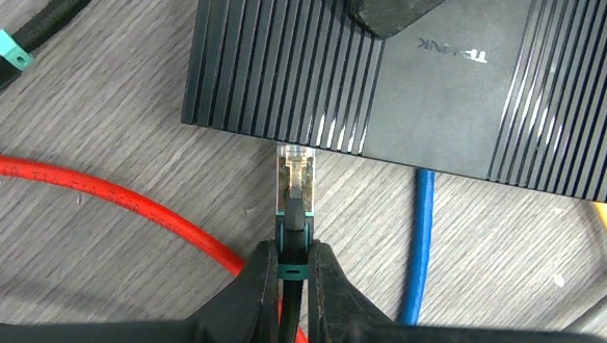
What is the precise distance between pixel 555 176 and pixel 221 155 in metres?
0.103

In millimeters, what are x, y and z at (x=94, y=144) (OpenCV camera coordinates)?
(-67, -8, 142)

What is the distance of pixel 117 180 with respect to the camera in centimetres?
14.5

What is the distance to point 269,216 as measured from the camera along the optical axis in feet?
0.511

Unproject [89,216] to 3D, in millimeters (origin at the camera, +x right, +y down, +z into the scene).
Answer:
(-70, 15, 144)

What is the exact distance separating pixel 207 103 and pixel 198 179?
1.39 inches

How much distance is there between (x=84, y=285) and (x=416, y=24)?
13.1 centimetres

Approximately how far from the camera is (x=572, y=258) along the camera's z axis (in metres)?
0.181

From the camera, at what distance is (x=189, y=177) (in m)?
0.149

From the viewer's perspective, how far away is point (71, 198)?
14.3 cm

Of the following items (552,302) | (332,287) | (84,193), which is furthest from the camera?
(552,302)

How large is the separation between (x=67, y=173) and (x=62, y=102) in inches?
0.87

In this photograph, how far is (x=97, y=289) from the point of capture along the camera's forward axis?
0.483 ft

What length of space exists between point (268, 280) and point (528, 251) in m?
0.121

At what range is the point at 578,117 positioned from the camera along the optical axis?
130mm

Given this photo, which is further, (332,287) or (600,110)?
(600,110)

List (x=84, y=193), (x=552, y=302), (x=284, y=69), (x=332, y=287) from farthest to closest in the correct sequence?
1. (x=552, y=302)
2. (x=84, y=193)
3. (x=284, y=69)
4. (x=332, y=287)

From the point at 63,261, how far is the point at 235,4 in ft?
0.321

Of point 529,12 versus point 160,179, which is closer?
point 529,12

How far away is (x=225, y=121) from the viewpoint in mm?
125

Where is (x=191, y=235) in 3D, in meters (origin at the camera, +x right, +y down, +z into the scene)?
(-0.036, 0.021, 0.145)

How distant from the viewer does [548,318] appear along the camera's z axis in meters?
0.183

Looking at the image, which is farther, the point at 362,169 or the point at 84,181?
the point at 362,169
